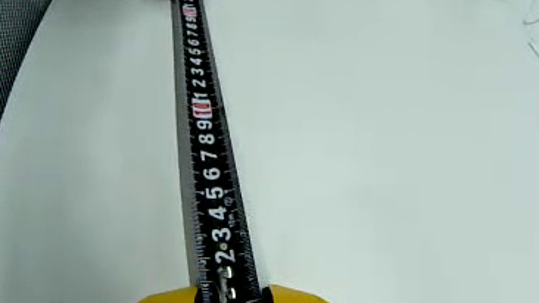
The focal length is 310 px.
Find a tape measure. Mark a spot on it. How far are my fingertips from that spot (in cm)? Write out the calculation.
Where the fingertips would meet: at (241, 276), depth ≈ 12.5 cm
Tape measure: at (227, 281), depth ≈ 11.7 cm
Ahead = object depth - fingertip depth = 11.7 - 12.5 = -0.8 cm
Right of the fingertips ≈ -0.6 cm
Down from the fingertips ≈ -0.2 cm
Straight-line distance = √(ahead² + right² + down²) = √((-0.8)² + (-0.6)² + (-0.2)²) = 1.0 cm
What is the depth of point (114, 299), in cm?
12.3
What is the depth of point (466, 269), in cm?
12.7
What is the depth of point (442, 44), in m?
0.229
